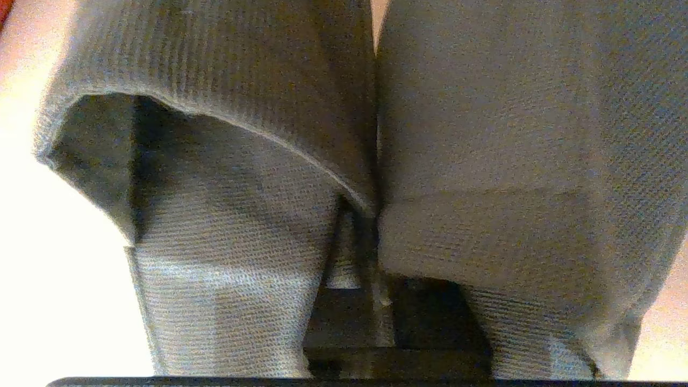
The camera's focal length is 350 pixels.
real distance the spot at (118, 328) to the spot at (29, 214):
114 mm
real distance the spot at (22, 28) to the spot at (31, 78):
59 mm
real distance the spot at (108, 332) to the spot at (137, 362):
42 mm
